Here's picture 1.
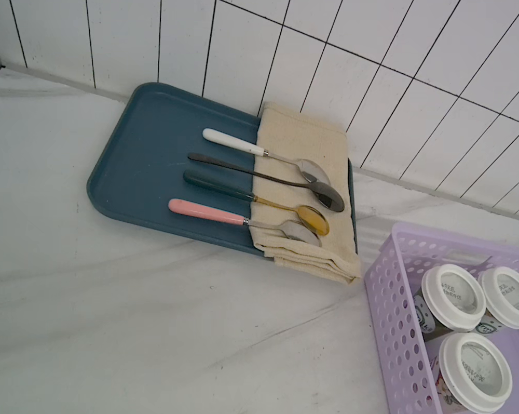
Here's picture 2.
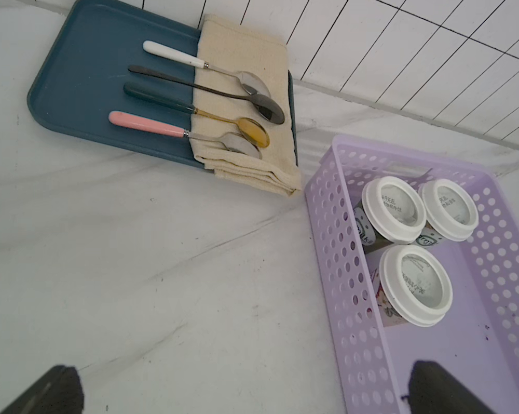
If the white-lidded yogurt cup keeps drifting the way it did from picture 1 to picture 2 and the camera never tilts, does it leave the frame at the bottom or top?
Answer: top
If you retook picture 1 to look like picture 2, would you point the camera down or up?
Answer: down
